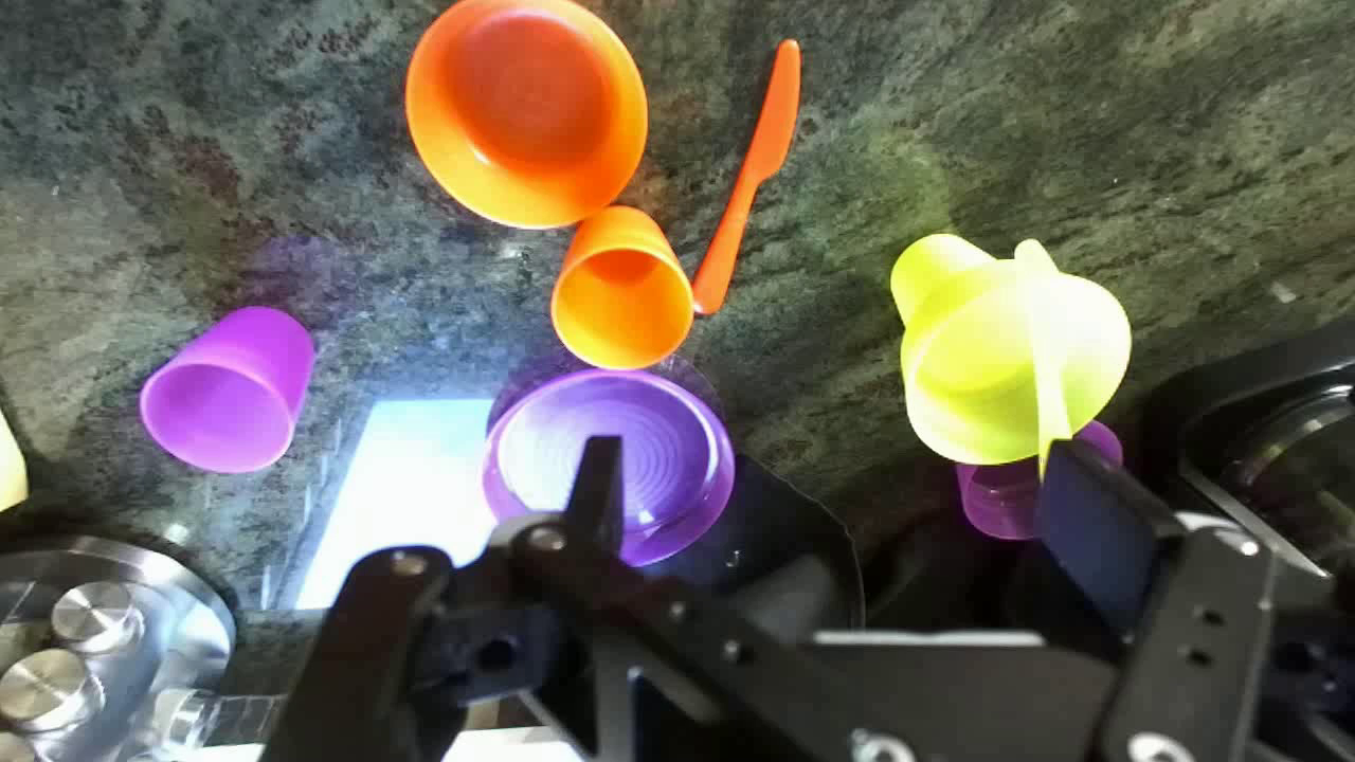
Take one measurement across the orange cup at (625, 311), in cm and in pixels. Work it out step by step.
Actual size: about 8.8 cm
Edges: (579, 228), (654, 363)
Size in pixels = sqrt((654 - 579)^2 + (363 - 228)^2) = 154 px
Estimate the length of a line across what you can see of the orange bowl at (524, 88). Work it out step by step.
Actual size: about 12.1 cm
Edges: (407, 114), (647, 114)
Size in pixels = 647 - 407 = 240 px
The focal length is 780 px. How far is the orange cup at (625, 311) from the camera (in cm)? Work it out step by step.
Distance = focal length * actual size / size in pixels = 780 * 8.8 / 154 = 44.6 cm
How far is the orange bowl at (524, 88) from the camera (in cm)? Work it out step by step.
Distance = focal length * actual size / size in pixels = 780 * 12.1 / 240 = 39.3 cm
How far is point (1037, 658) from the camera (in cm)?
9.3
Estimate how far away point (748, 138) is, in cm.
46.0
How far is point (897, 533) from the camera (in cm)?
66.0
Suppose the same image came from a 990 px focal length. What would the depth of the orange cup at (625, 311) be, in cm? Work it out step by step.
Distance = focal length * actual size / size in pixels = 990 * 8.8 / 154 = 56.6 cm
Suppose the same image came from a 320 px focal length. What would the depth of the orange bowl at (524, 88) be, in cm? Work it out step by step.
Distance = focal length * actual size / size in pixels = 320 * 12.1 / 240 = 16.1 cm
